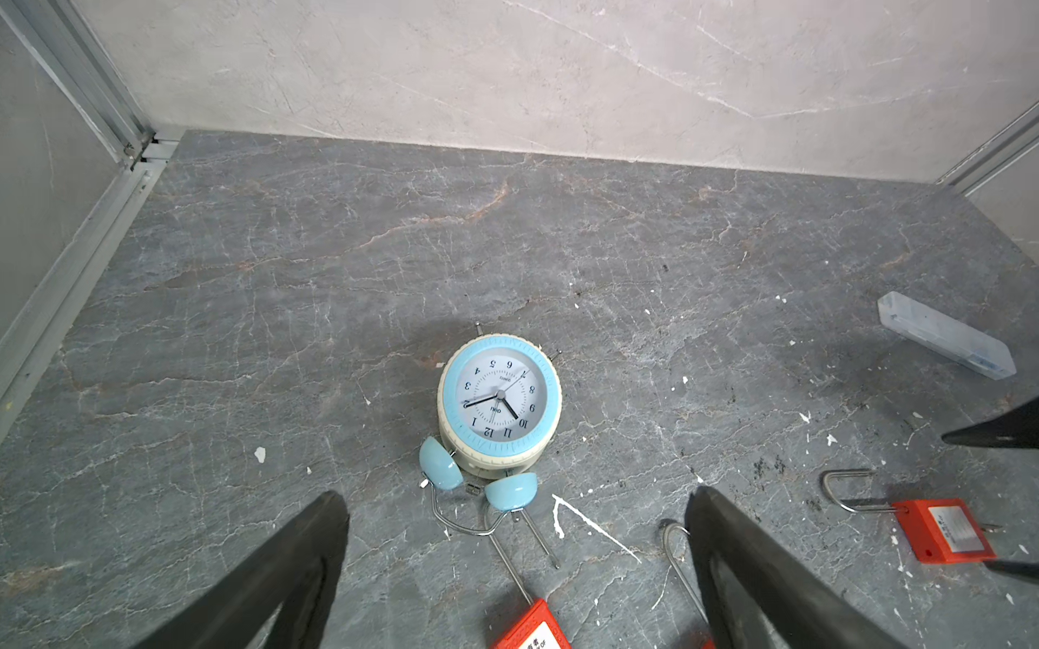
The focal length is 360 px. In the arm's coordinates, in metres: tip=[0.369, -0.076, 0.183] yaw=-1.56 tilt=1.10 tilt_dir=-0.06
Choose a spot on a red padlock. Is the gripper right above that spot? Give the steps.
Red padlock: pixel (943, 530)
Going straight down, the gripper lands at: (478, 562)
Gap right in the image ≈ 0.338 m
Gap up in the image ≈ 0.016 m
Image right, in the arm's axes = (cos(yaw), sin(yaw)) = (cos(-1.56), sin(-1.56)) = (0.011, -1.000)
Image up, in the arm's axes = (-sin(yaw), cos(yaw)) = (1.000, 0.011)
Move = gap right * image right + gap up * image up = 0.338 * (0.011, -1.000) + 0.016 * (1.000, 0.011) = (0.020, -0.338) m
New position = tip + move = (0.369, -0.076) + (0.020, -0.338) = (0.389, -0.414) m
Length of the move = sqrt(0.020^2 + (-0.338)^2) = 0.339 m
Lined up (within 0.02 m)? 0.339 >= 0.02, so no
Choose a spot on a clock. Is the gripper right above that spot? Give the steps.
Clock: pixel (499, 395)
Going straight down, the gripper lands at: (478, 562)
Gap right in the image ≈ 0.007 m
Gap up in the image ≈ 0.084 m
Image right, in the arm's axes = (cos(yaw), sin(yaw)) = (cos(-1.56), sin(-1.56)) = (0.011, -1.000)
Image up, in the arm's axes = (-sin(yaw), cos(yaw)) = (1.000, 0.011)
Move = gap right * image right + gap up * image up = 0.007 * (0.011, -1.000) + 0.084 * (1.000, 0.011) = (0.084, -0.006) m
New position = tip + move = (0.369, -0.076) + (0.084, -0.006) = (0.453, -0.082) m
Length of the move = sqrt(0.084^2 + (-0.006)^2) = 0.084 m
Lined up (within 0.02 m)? 0.084 >= 0.02, so no
